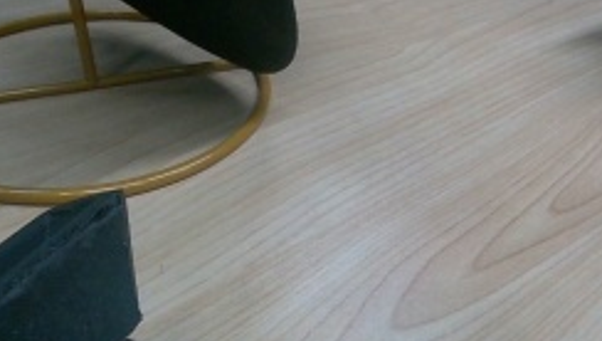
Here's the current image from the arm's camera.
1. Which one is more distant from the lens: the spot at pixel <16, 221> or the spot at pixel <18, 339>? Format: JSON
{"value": "spot at pixel <16, 221>"}
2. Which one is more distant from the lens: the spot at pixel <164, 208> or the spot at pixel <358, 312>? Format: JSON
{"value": "spot at pixel <164, 208>"}
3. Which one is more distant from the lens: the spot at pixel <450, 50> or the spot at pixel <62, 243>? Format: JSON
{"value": "spot at pixel <450, 50>"}
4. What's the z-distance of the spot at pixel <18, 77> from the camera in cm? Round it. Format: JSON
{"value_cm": 25}
